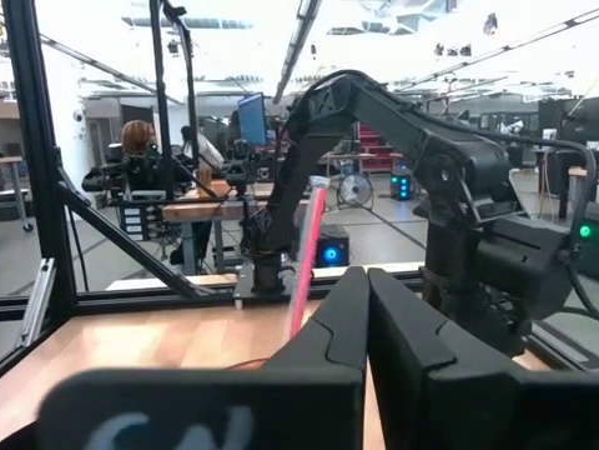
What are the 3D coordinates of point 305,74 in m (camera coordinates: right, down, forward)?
(0.083, -1.916, 5.131)

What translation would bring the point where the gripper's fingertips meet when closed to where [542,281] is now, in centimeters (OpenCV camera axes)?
(17.4, 2.8, 19.8)

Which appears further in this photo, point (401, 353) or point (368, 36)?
point (368, 36)

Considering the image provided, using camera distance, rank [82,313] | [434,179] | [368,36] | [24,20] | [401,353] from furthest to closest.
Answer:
[368,36]
[82,313]
[24,20]
[434,179]
[401,353]

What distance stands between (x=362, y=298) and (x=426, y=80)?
5.561m

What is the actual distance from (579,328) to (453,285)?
2.362m

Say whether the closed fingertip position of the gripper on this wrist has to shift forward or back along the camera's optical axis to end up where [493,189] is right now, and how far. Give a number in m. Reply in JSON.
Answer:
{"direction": "forward", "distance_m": 0.248}

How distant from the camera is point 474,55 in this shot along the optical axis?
4.846 meters

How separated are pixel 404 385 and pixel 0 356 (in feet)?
2.629

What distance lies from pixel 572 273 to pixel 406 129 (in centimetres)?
20.4

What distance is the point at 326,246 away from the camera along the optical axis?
2763 mm

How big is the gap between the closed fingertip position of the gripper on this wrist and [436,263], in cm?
30.4

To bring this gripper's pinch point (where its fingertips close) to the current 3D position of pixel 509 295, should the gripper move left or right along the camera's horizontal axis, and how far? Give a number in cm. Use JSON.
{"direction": "right", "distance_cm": 16.3}

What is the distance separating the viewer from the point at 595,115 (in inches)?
127.33

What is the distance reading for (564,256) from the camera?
0.309 m

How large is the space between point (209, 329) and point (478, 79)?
5.313 meters

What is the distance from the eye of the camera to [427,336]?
6.6 cm

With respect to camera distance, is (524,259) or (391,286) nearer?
(391,286)

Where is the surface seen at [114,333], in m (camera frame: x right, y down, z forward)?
(-0.312, 0.183, 0.709)

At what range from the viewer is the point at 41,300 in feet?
2.365

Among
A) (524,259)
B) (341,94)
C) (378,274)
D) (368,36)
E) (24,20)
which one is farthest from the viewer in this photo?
(368,36)

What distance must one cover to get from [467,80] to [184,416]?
5.719 metres

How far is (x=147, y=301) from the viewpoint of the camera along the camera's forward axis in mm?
792

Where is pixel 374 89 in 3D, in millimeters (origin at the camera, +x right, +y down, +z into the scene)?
(88, -157, 460)

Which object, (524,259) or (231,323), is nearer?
(524,259)

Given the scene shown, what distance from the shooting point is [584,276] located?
2864 millimetres

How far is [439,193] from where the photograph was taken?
1.216 feet
